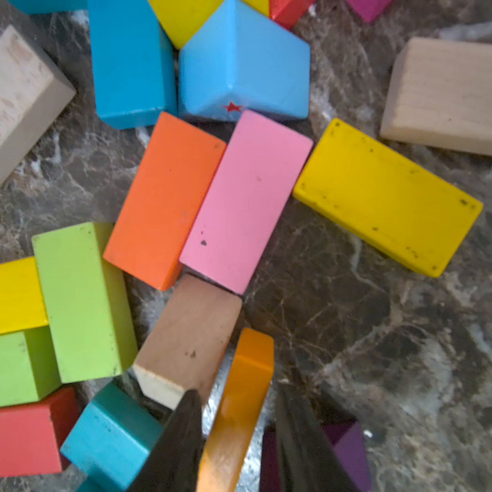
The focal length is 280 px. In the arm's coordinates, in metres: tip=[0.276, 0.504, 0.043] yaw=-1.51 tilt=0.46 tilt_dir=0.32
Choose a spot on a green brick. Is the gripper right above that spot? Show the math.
Green brick: pixel (85, 294)
Where the gripper would land: (242, 401)
Gap right in the image ≈ -0.068 m
Gap up in the image ≈ 0.030 m
Image right, in the arm's axes = (cos(yaw), sin(yaw)) = (cos(-1.51), sin(-1.51)) = (0.061, -0.998)
Image up, in the arm's axes = (-sin(yaw), cos(yaw)) = (0.998, 0.061)
Move = gap right × image right + gap up × image up = -0.068 × (0.061, -0.998) + 0.030 × (0.998, 0.061) = (0.026, 0.070) m
New position = tip + move = (0.276, 0.504) + (0.026, 0.070) = (0.302, 0.574) m
Length of the move = √(0.026² + 0.070²) = 0.075 m
Lined up (within 0.02 m)? 0.075 ≥ 0.02, so no
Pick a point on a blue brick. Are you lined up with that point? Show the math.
Blue brick: pixel (243, 60)
Where the gripper would land: (242, 401)
Gap right in the image ≈ 0.000 m
Gap up in the image ≈ 0.108 m
Image right, in the arm's axes = (cos(yaw), sin(yaw)) = (cos(-1.51), sin(-1.51)) = (0.061, -0.998)
Image up, in the arm's axes = (-sin(yaw), cos(yaw)) = (0.998, 0.061)
Move = gap right × image right + gap up × image up = 0.000 × (0.061, -0.998) + 0.108 × (0.998, 0.061) = (0.108, 0.007) m
New position = tip + move = (0.276, 0.504) + (0.108, 0.007) = (0.384, 0.511) m
Length of the move = √(0.108² + 0.007²) = 0.108 m
Lined up (within 0.02 m)? 0.108 ≥ 0.02, so no
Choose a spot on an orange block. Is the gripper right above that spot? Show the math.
Orange block: pixel (183, 154)
Where the gripper would land: (242, 401)
Gap right in the image ≈ -0.025 m
Gap up in the image ≈ 0.083 m
Image right, in the arm's axes = (cos(yaw), sin(yaw)) = (cos(-1.51), sin(-1.51)) = (0.061, -0.998)
Image up, in the arm's axes = (-sin(yaw), cos(yaw)) = (0.998, 0.061)
Move = gap right × image right + gap up × image up = -0.025 × (0.061, -0.998) + 0.083 × (0.998, 0.061) = (0.081, 0.030) m
New position = tip + move = (0.276, 0.504) + (0.081, 0.030) = (0.357, 0.534) m
Length of the move = √(0.081² + 0.030²) = 0.086 m
Lined up (within 0.02 m)? 0.086 ≥ 0.02, so no
